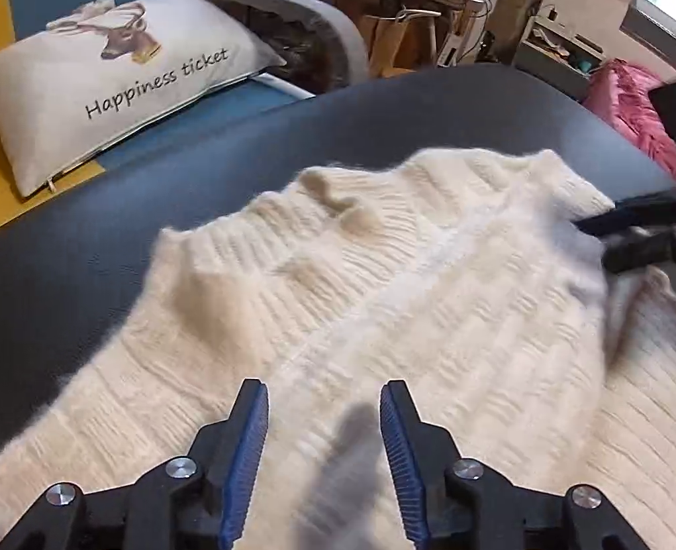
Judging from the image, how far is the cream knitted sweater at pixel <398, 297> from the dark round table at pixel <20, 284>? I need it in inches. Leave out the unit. 8.0
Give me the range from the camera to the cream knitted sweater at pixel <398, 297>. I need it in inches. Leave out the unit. 7.7
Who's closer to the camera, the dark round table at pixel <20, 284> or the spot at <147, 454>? spot at <147, 454>
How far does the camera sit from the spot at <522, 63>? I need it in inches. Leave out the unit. 89.6
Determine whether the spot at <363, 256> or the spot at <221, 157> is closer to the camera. spot at <363, 256>
